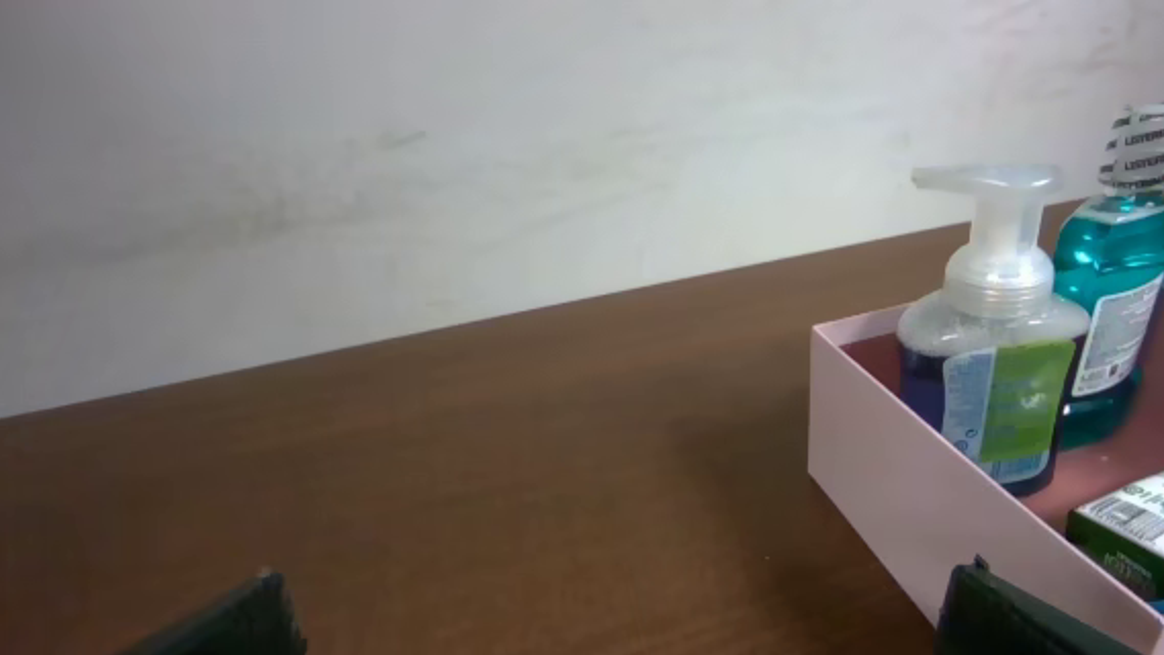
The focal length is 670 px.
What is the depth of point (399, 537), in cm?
37.6
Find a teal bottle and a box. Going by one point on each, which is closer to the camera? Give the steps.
Teal bottle: pixel (1124, 236), depth ≈ 30.0 cm
Box: pixel (933, 514), depth ≈ 26.4 cm
Comparison: 26.4 < 30.0
Answer: box
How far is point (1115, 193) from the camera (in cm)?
30.4
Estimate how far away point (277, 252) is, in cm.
56.0
